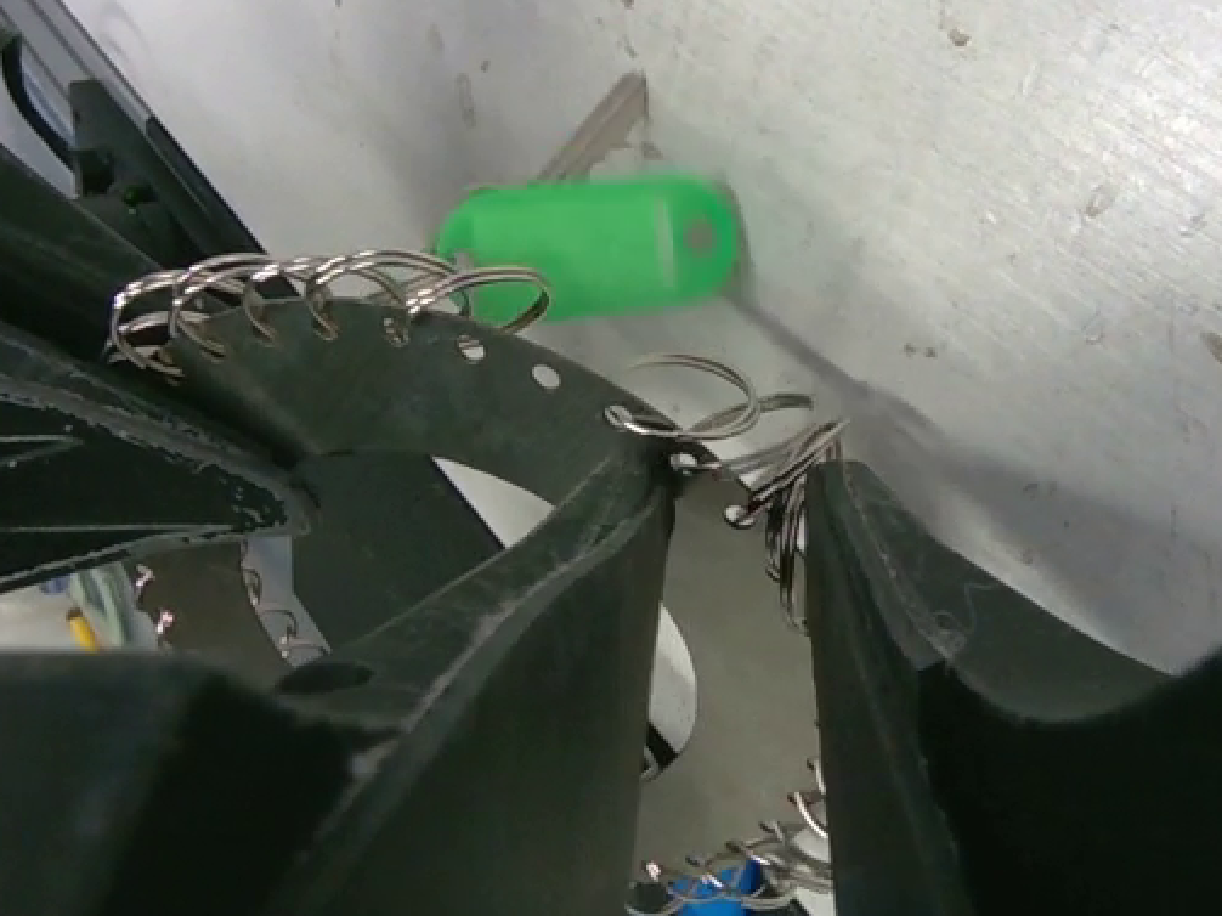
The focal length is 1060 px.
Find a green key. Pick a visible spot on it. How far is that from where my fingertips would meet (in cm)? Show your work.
Where the fingertips would meet: at (731, 473), depth ≈ 14.9 cm
Green key: at (628, 241), depth ≈ 17.0 cm
Ahead = object depth - fingertip depth = 17.0 - 14.9 = 2.1 cm
Right of the fingertips ≈ -1.7 cm
Down from the fingertips ≈ -3.5 cm
Total distance = √(ahead² + right² + down²) = √(2.1² + (-1.7)² + (-3.5)²) = 4.4 cm
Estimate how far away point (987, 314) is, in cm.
15.0
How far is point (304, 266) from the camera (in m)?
0.16
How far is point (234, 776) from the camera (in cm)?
3.5
